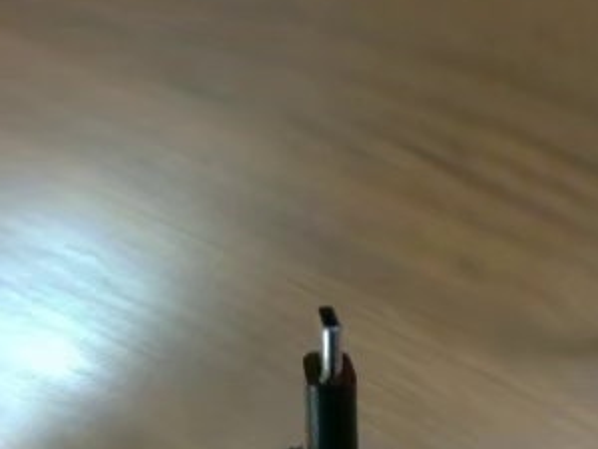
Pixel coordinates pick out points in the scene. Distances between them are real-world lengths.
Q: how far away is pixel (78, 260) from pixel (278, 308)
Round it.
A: roughly 4 inches
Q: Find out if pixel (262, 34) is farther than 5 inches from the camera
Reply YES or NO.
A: YES
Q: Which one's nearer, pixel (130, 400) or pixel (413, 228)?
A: pixel (413, 228)
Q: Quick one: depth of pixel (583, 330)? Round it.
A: roughly 9 inches
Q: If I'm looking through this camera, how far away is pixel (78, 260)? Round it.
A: roughly 13 inches
